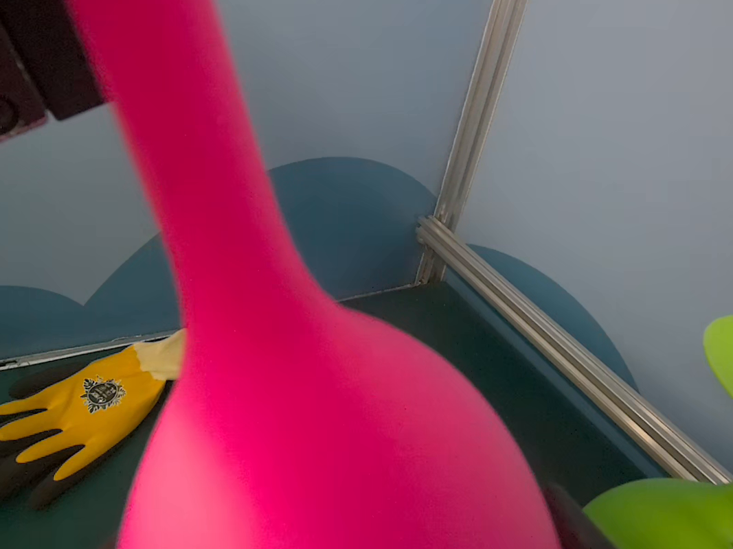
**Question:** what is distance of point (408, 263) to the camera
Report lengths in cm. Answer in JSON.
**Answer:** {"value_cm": 87.2}

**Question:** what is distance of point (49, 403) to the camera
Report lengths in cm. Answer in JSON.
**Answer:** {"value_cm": 45.3}

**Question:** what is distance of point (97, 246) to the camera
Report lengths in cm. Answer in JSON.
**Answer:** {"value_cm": 57.2}

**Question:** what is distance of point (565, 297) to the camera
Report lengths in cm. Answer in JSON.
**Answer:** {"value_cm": 66.5}

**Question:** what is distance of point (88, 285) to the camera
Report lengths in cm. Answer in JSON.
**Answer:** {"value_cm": 59.2}

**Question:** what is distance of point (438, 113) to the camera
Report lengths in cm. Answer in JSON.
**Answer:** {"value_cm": 72.8}

